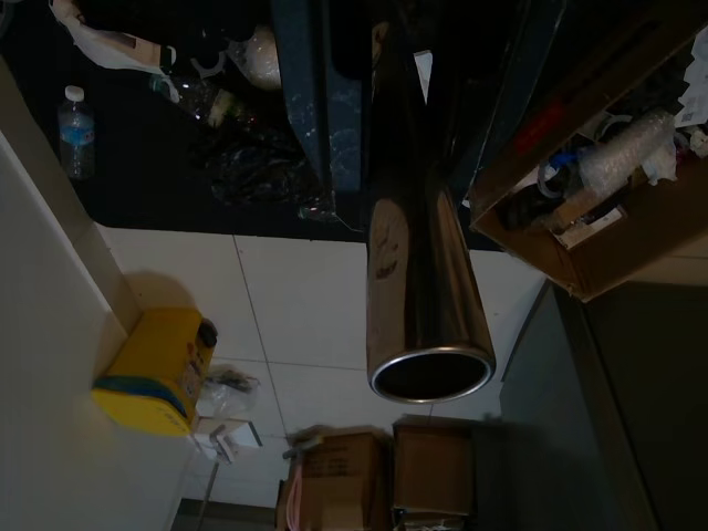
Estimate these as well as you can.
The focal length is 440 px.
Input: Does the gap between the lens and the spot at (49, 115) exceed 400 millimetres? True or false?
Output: true
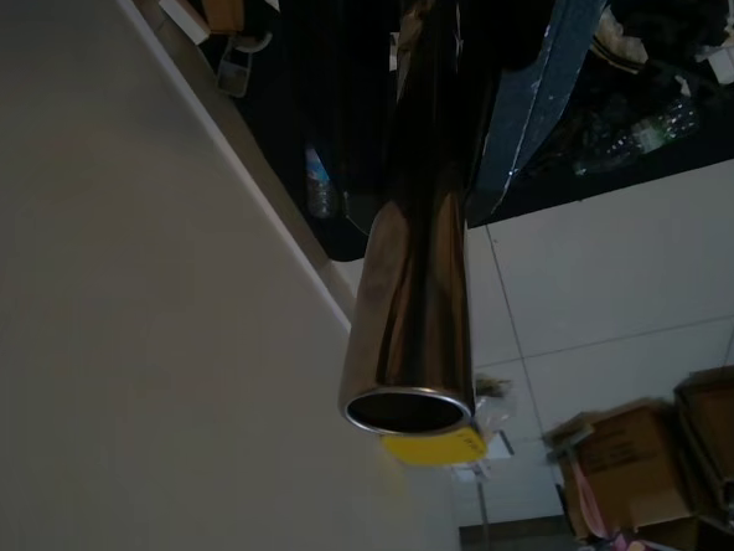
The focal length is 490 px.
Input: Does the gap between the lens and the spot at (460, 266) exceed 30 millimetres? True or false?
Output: true
